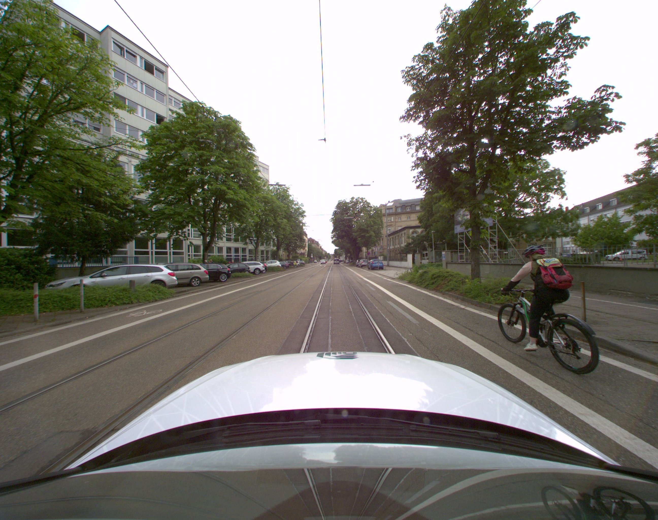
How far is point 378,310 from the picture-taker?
23.2 feet

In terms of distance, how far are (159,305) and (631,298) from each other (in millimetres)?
15823

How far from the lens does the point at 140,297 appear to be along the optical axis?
981 centimetres

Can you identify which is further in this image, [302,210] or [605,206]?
[605,206]

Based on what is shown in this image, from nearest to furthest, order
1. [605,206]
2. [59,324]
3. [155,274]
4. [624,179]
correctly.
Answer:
[59,324]
[155,274]
[624,179]
[605,206]

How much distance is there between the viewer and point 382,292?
11075mm

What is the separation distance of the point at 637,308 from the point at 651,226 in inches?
1442

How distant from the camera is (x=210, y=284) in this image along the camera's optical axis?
666 inches

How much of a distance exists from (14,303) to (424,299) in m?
13.2

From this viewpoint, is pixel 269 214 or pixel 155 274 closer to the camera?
pixel 155 274

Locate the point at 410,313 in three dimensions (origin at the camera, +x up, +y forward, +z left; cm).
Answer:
(-149, 675, -212)

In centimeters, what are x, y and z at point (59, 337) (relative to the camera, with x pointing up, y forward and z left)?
(-169, 533, 595)

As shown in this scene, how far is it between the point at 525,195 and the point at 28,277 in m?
40.4

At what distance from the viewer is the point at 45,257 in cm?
1311

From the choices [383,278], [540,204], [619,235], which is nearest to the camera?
[383,278]

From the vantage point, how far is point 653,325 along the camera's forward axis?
5123mm

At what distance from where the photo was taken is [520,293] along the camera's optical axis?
3.96 metres

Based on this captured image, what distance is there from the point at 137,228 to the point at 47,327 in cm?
1119

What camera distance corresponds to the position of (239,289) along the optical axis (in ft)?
43.3

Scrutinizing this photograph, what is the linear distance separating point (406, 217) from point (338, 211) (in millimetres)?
31636

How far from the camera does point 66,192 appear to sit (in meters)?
10.8

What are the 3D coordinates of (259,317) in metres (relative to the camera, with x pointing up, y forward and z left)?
(-1.56, 6.64, 2.01)

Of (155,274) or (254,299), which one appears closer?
(254,299)
